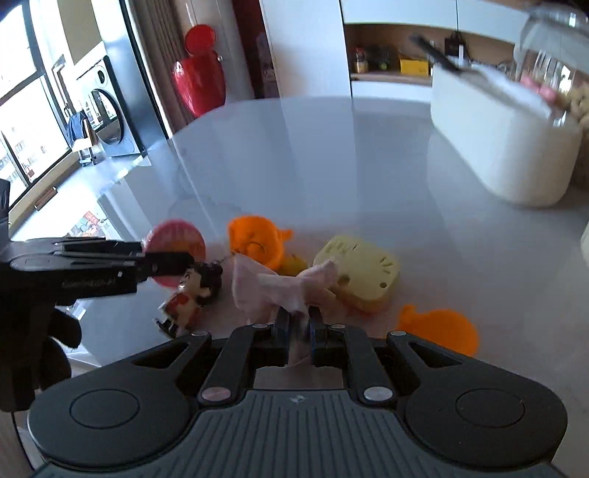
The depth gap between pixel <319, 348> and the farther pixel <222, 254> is 161 mm.
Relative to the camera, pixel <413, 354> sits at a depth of 70 mm.
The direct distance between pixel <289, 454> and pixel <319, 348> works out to 47 mm.
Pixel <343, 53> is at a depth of 1091 mm.
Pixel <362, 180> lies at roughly 269 mm from the camera.
